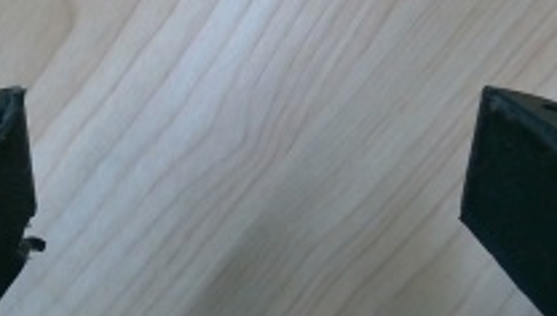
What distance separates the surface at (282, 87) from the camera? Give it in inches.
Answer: 5.7 inches
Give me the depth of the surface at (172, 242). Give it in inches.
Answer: 5.4 inches
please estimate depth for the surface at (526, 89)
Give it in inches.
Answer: 5.4 inches
